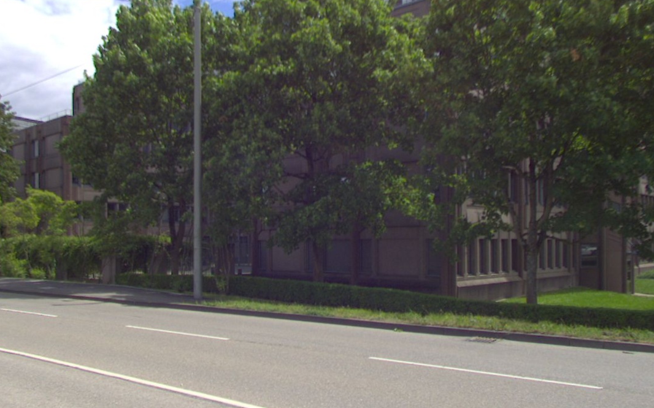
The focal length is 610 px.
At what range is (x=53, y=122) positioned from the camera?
54143 mm

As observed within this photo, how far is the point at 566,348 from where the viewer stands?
9950 mm

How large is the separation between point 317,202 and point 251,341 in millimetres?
11588

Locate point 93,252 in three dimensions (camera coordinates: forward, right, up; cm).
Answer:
(2941, -1153, -235)

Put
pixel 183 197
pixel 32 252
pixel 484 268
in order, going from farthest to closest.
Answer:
pixel 32 252 → pixel 484 268 → pixel 183 197

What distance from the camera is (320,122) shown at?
22.0 meters

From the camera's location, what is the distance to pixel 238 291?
23741 mm

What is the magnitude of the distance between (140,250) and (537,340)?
76.1ft

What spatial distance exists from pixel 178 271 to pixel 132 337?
18862mm

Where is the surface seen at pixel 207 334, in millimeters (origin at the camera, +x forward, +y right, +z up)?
(11220, -2239, -2383)

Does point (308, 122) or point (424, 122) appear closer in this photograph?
point (424, 122)

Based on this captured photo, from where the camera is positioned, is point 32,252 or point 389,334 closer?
point 389,334

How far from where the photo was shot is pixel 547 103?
15.4 metres

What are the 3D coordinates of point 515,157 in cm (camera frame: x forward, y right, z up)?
(1634, 485, 115)

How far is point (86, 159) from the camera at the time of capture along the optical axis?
24.8 m

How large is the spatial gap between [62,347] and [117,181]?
15116mm

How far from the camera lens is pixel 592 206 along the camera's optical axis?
1824 centimetres

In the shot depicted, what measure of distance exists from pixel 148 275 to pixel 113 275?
1.96 metres

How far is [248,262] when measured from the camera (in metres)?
35.8

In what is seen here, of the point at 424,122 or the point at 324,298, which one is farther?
the point at 324,298

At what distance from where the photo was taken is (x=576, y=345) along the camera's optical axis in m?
10.2

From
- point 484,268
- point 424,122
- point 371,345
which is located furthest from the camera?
point 484,268

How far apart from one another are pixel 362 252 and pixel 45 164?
37122mm
